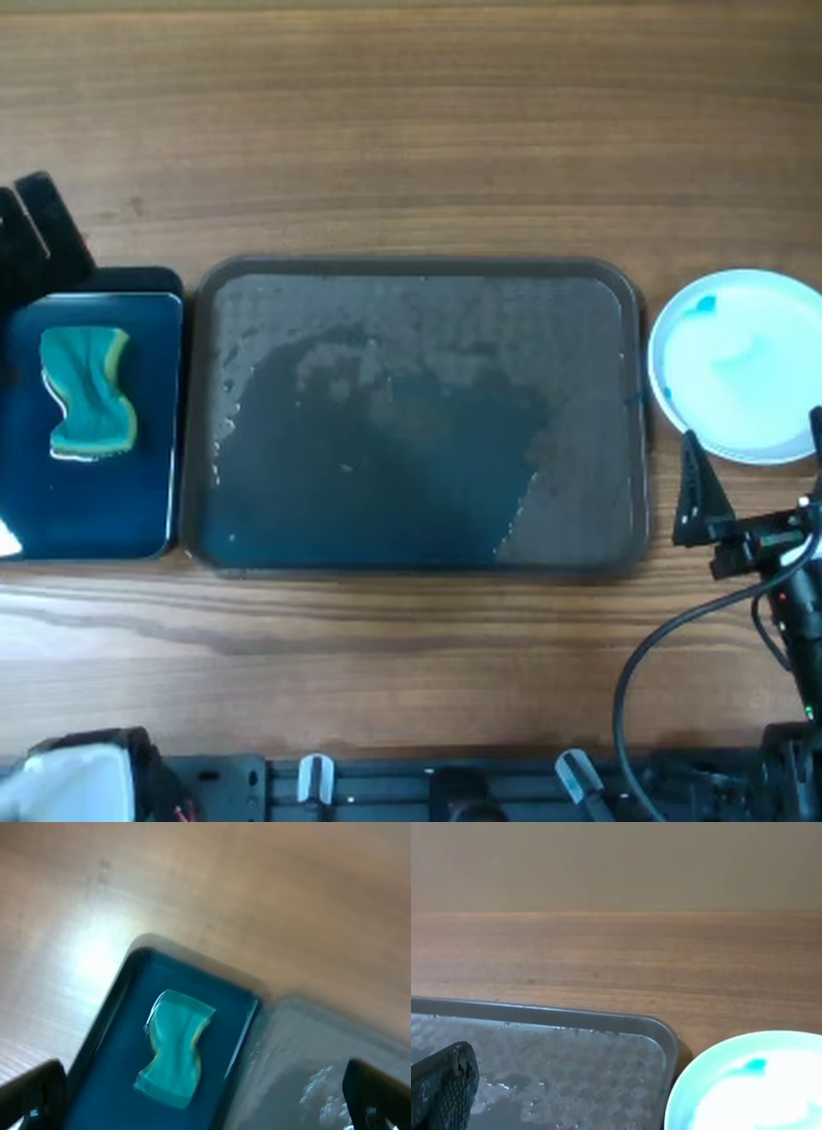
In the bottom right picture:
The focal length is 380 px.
> Is the gripper going to be short of the plate seen at (778, 1088) even after moving 4 in in the direction it points? (Y/N)
Y
> Sideways distance, fingertips to the plate seen at (778, 1088)?
Something like 3.7 in right.
> Does the hand have to go higher or lower in its camera image to point at the plate seen at (778, 1088)?
Nudge it down.
